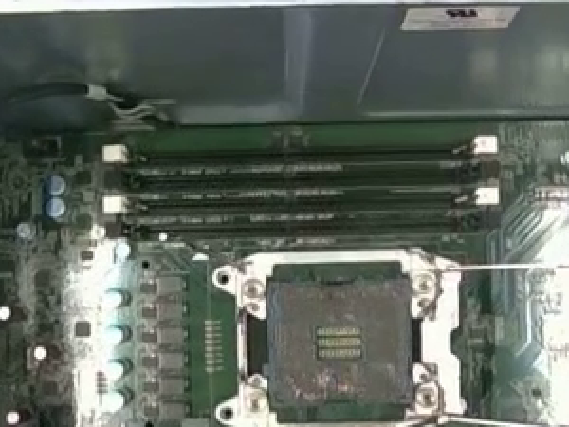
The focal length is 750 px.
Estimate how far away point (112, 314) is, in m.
0.312
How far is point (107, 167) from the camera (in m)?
0.312
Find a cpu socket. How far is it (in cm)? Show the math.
Position in the image: (344, 331)
Endpoints: (238, 345), (450, 340)
Span in pixels = sqrt((450 - 238)^2 + (345 - 340)^2) = 212 px
Physical span: about 8.7 cm
Distance from the camera = focal length * physical span / span in pixels = 750 * 8.7 / 212 = 30.8 cm
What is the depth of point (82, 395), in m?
0.311
